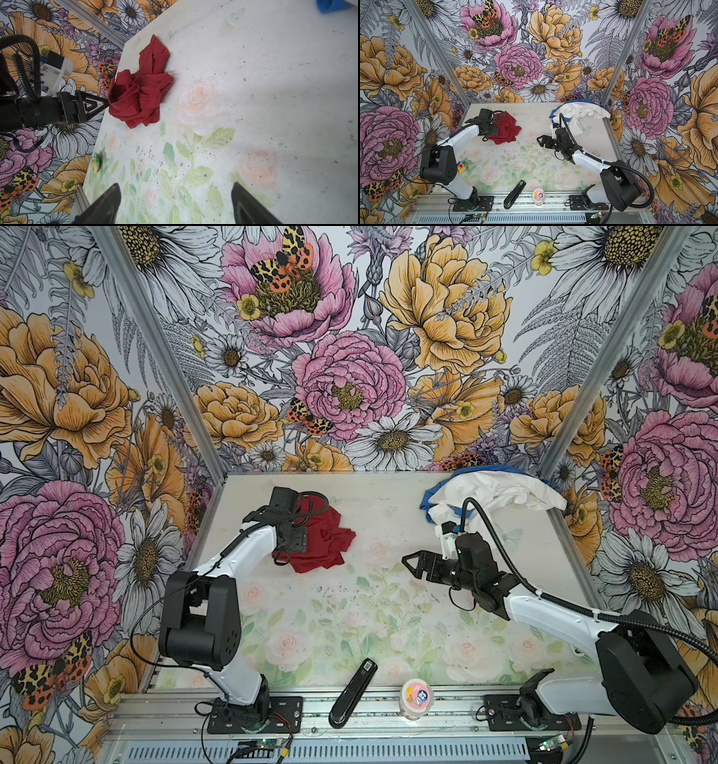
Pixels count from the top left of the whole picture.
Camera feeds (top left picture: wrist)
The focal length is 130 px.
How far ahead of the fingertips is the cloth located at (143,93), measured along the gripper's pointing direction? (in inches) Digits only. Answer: 10.0
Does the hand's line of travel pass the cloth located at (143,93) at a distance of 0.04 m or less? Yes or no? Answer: no
